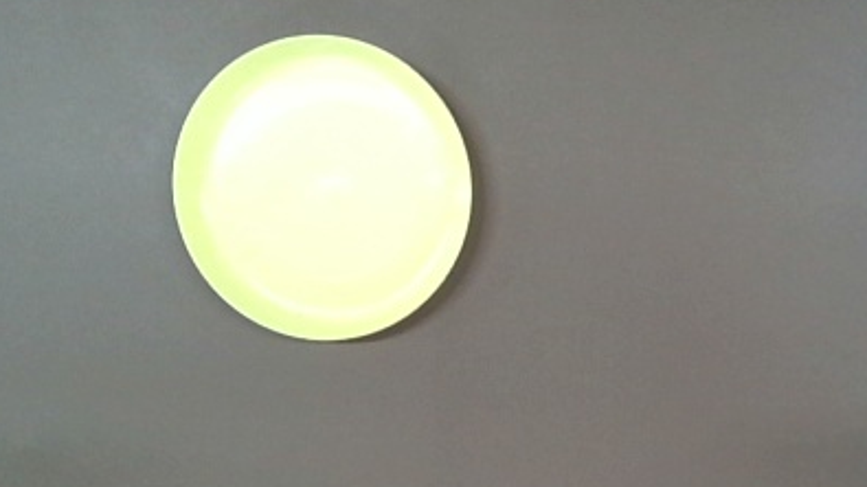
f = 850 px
Measured across, the yellow plate comes to 185 millimeters.
The z-distance from the camera to the yellow plate is 534 millimeters.
